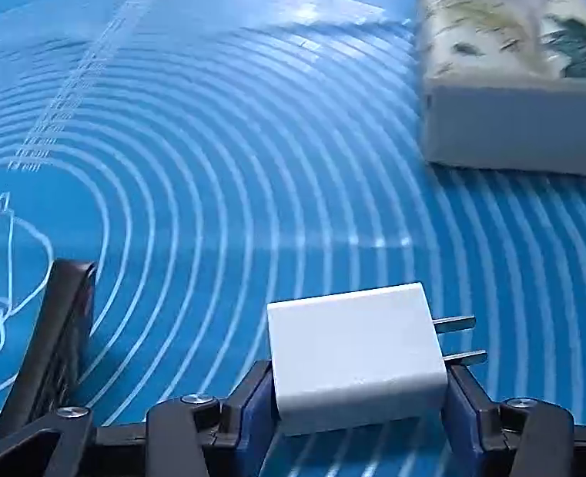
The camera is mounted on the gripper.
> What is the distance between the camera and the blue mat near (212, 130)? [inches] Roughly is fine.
11 in or so.
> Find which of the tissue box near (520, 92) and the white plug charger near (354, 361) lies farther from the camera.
The tissue box, it's more distant.
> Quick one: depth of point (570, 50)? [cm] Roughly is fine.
I'd estimate 21 cm.
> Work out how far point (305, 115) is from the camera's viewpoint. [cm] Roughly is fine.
Somewhere near 28 cm.
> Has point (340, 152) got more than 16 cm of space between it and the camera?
yes
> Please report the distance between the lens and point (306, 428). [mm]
Point (306, 428) sits about 137 mm away.
